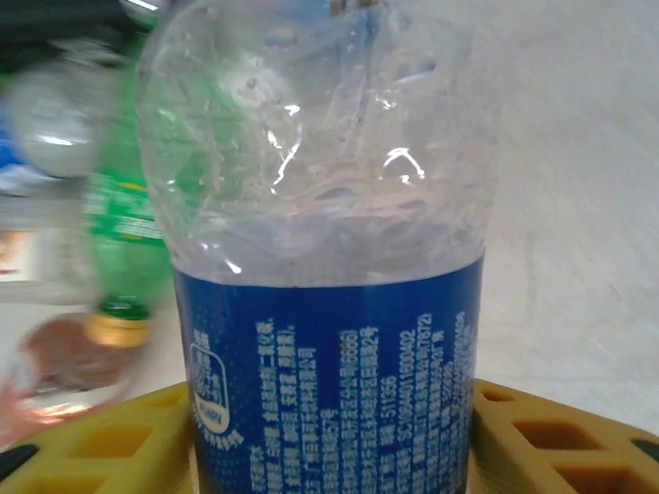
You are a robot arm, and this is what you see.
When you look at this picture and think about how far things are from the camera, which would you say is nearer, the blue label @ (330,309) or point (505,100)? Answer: The blue label @ (330,309)
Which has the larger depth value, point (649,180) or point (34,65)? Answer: Point (34,65)
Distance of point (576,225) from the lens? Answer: About 7.8in
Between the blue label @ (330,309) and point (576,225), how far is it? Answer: About 7.5in
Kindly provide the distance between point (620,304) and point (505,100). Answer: About 4.5in
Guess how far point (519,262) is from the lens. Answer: About 8.0in
